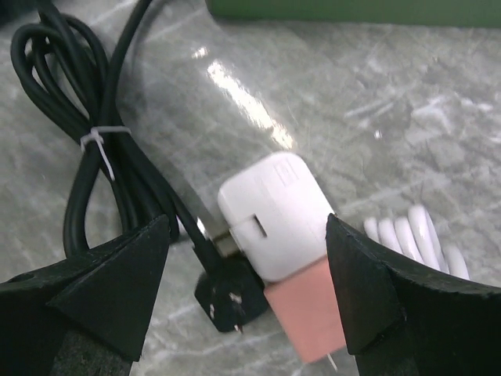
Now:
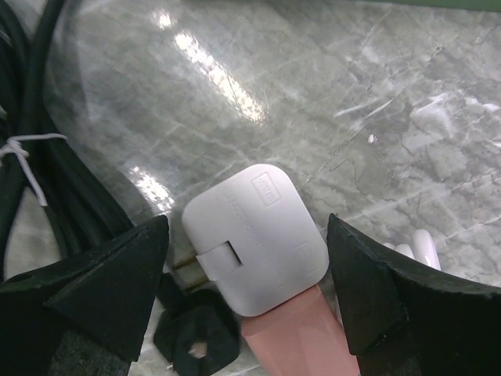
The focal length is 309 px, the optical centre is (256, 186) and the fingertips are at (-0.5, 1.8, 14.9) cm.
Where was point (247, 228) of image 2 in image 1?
[270, 206]
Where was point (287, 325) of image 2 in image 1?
[304, 287]
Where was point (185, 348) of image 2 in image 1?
[222, 302]
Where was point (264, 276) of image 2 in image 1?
[286, 247]
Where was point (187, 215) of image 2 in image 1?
[221, 197]
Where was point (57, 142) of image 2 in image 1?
[124, 135]
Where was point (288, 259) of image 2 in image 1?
[305, 233]
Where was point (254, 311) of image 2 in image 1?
[277, 275]
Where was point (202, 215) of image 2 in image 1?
[233, 196]
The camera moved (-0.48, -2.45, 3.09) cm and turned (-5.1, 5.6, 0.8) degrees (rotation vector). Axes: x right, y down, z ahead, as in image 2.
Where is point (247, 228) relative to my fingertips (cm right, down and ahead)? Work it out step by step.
Same point in image 1: (270, 206)
Lens distortion: small
Corrected for the turn = (270, 206) rotated by (5.1, -5.6, -0.8) degrees = (240, 178)
Parallax in y = 178 - 228 = -50 px
Pixels from centre = 178 - 186 = -8 px
Depth = (focal length * move down - pixels from centre * move ahead) / parallax = (309 * (-2.45) - (-8) * 3.09) / (-50) = (-757.05 - (-24.72)) / (-50) = -732.33 / (-50) = 14.6 cm
Right of the camera = (x - centre x) * depth / focal length = (247 - 256) * 14.6 / 309 = -0.4 cm
Down from the camera = (y - centre y) * depth / focal length = (228 - 186) * 14.6 / 309 = 2.0 cm
Offset = (right, down, depth) - fingertips = (-0.4, 2.0, 14.6) - (-0.5, 1.8, 14.9) = (0.1, 0.2, -0.3) cm
Between the fingers? yes
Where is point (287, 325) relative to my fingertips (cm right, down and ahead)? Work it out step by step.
Same point in image 1: (304, 287)
Lens distortion: small
Corrected for the turn = (304, 287) rotated by (5.1, -5.6, -0.8) degrees = (274, 256)
Parallax in y = 256 - 325 = -69 px
Pixels from centre = 256 - 186 = 70 px
Depth = (focal length * move down - pixels from centre * move ahead) / parallax = (309 * (-2.45) - 70 * 3.09) / (-69) = (-757.05 - 216.3) / (-69) = -973.35 / (-69) = 14.1 cm
Right of the camera = (x - centre x) * depth / focal length = (287 - 256) * 14.1 / 309 = 1.4 cm
Down from the camera = (y - centre y) * depth / focal length = (325 - 186) * 14.1 / 309 = 6.3 cm
Offset = (right, down, depth) - fingertips = (1.4, 6.3, 14.1) - (-0.5, 1.8, 14.9) = (1.9, 4.5, -0.8) cm
Between the fingers? no
